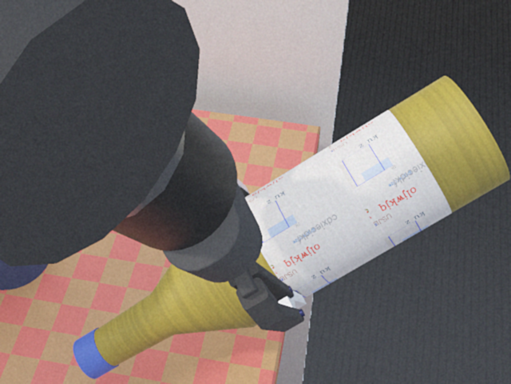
Question: Give the 3D distance separating point (313, 144) and the bottle near (327, 218). (in centimetres) Answer in a sentence.
Answer: The actual distance between point (313, 144) and the bottle near (327, 218) is close to 21.8 cm.

Question: Can you tell how far the bottle near (327, 218) is from the camera? (in centimetres) Answer in a sentence.
Answer: From the viewpoint of this photo, the bottle near (327, 218) is 41.9 cm away.

Question: Please report the distance between the lens and point (423, 18). (in centimetres) Answer in a sentence.
Answer: The distance between the lens and point (423, 18) is 203.8 cm.

Question: What distance is there between point (290, 163) and point (314, 133)? (in centimetres) Answer in a sentence.
Answer: distance from point (290, 163) to point (314, 133) is roughly 4.2 cm

